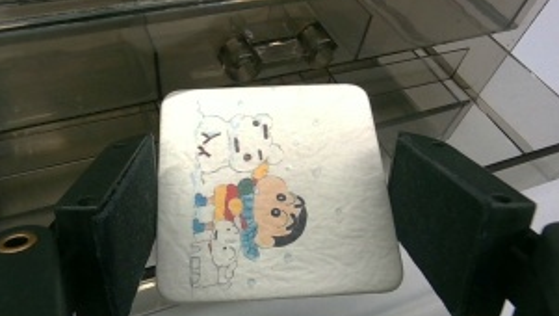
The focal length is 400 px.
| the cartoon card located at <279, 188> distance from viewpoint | 3.8 in |
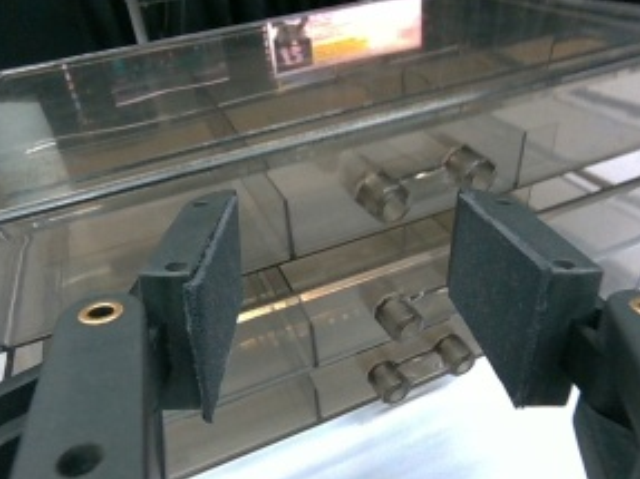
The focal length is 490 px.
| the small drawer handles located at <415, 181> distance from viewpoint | 4.9 in |
